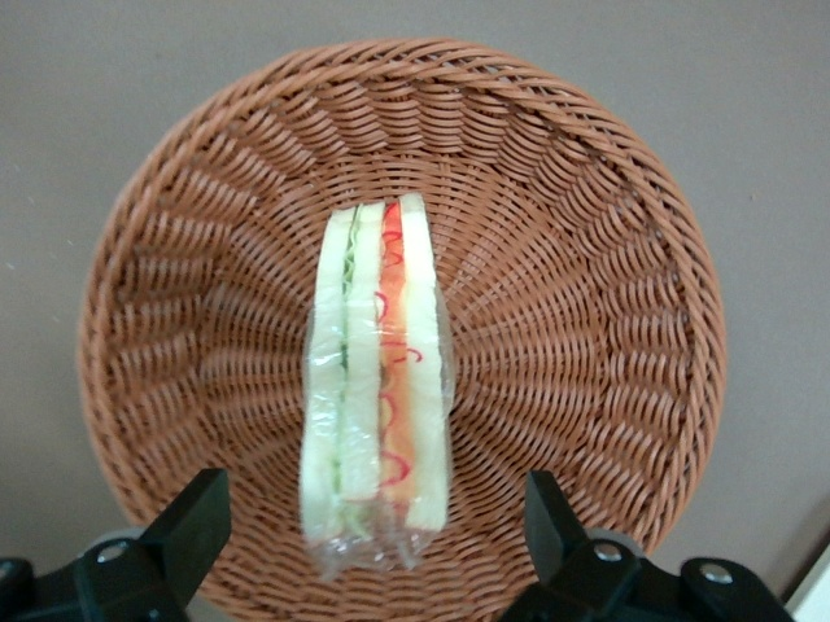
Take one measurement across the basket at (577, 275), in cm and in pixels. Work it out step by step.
True size ~ 28.4 cm
Edges: (81, 330), (723, 330)
Size in the image = 723 - 81 = 642 px
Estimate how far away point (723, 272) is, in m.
0.276
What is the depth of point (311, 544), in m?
0.156
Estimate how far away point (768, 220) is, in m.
0.271
